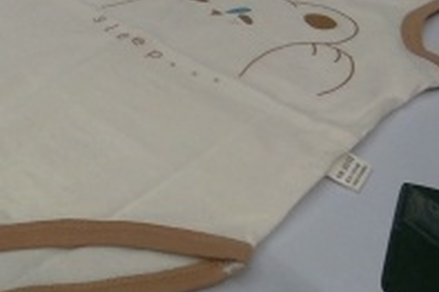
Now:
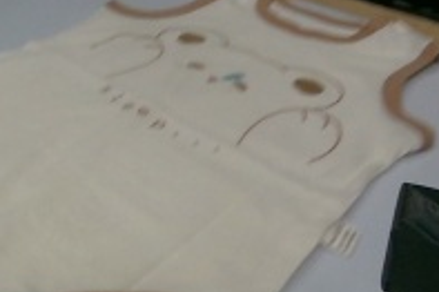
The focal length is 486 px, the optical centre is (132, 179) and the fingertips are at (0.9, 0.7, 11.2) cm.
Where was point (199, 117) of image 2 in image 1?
[200, 48]
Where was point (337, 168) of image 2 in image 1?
[349, 101]
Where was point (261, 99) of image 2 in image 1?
[268, 32]
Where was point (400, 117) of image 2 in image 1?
[419, 53]
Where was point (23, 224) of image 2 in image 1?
out of view
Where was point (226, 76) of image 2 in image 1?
[231, 10]
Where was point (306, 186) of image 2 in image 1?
[314, 118]
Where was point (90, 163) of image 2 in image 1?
[77, 91]
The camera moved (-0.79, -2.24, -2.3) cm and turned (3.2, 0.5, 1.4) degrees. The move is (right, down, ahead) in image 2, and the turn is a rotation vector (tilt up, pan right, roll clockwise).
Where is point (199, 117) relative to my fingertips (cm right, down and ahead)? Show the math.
In image 1: (200, 48)
Lens distortion: small
With the camera's turn undone = (200, 48) rotated by (-3.2, -0.5, -1.4) degrees = (192, 75)
Shift in y = 75 - 117 = -42 px
Pixels from centre = 75 - 179 = -104 px
Depth = (focal length · move down - pixels from centre · move ahead) / shift = (486 · (-2.24) - (-104) · (-2.3)) / (-42) = (-1088.64 - 239.2) / (-42) = -1327.84 / (-42) = 31.6 cm
Right of the camera = (x - centre x) · depth / focal length = (199 - 132) · 31.6 / 486 = 4.4 cm
Down from the camera = (y - centre y) · depth / focal length = (117 - 179) · 31.6 / 486 = -4.0 cm
Offset = (right, down, depth) - fingertips = (4.4, -4.0, 31.6) - (0.9, 0.7, 11.2) = (3.5, -4.7, 20.4) cm
Would closing now pinch that exact spot? no
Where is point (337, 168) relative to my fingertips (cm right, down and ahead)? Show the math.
In image 1: (349, 101)
Lens distortion: small
With the camera's turn undone = (349, 101) rotated by (-3.2, -0.5, -1.4) degrees = (341, 124)
Shift in y = 124 - 168 = -44 px
Pixels from centre = 124 - 179 = -55 px
Depth = (focal length · move down - pixels from centre · move ahead) / shift = (486 · (-2.24) - (-55) · (-2.3)) / (-44) = (-1088.64 - 126.5) / (-44) = -1215.14 / (-44) = 27.6 cm
Right of the camera = (x - centre x) · depth / focal length = (337 - 132) · 27.6 / 486 = 11.6 cm
Down from the camera = (y - centre y) · depth / focal length = (168 - 179) · 27.6 / 486 = -0.6 cm
Offset = (right, down, depth) - fingertips = (11.6, -0.6, 27.6) - (0.9, 0.7, 11.2) = (10.7, -1.3, 16.4) cm
Would closing now pinch that exact spot? no
